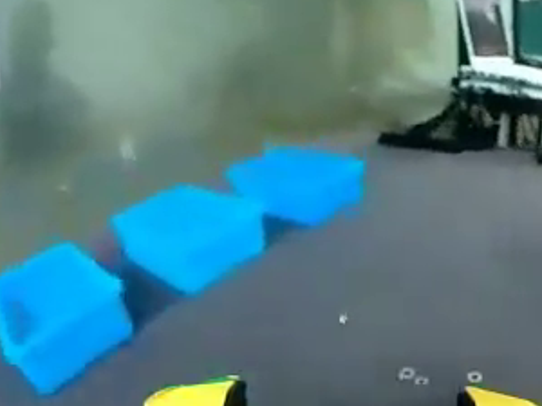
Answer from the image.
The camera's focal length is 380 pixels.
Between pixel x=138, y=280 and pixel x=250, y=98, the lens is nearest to pixel x=138, y=280.
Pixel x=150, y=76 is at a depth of 57.7 centimeters.
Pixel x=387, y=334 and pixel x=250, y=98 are 56.0 centimeters apart.
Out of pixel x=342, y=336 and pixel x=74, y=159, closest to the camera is pixel x=342, y=336.
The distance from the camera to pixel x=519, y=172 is 52.7 centimeters.
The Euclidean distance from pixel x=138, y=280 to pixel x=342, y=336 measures 24.0 centimeters.
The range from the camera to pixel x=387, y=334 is 26.4 centimeters.
